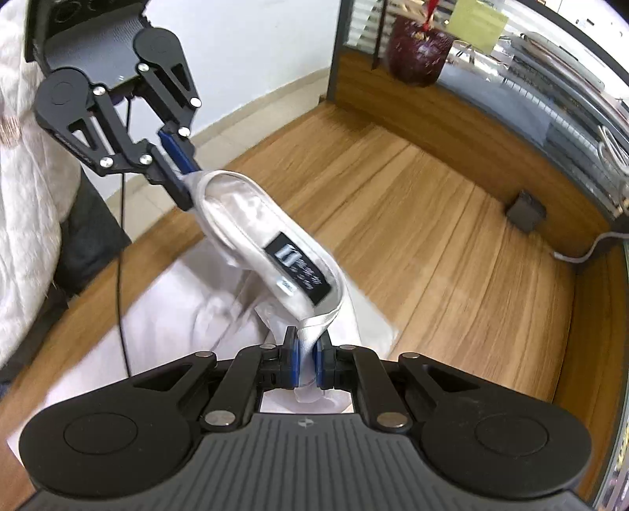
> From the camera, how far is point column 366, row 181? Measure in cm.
40.5 centimeters
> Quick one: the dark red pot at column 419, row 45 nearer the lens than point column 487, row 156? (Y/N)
Y
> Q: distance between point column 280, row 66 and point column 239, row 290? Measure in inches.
70.1 inches
